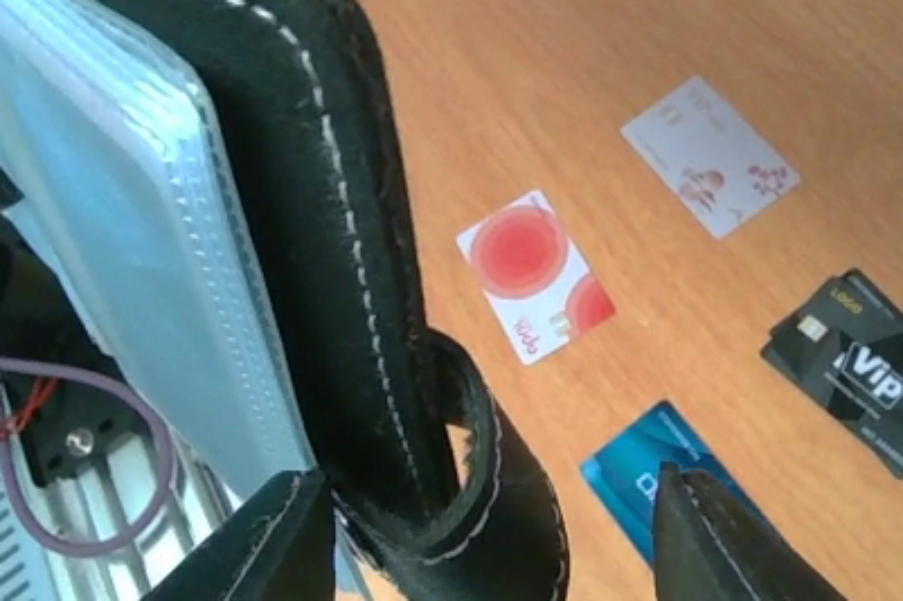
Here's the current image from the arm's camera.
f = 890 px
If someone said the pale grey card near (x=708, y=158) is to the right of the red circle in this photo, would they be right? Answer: yes
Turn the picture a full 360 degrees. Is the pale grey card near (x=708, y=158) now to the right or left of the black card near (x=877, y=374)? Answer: left
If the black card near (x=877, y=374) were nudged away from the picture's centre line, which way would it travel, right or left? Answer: right
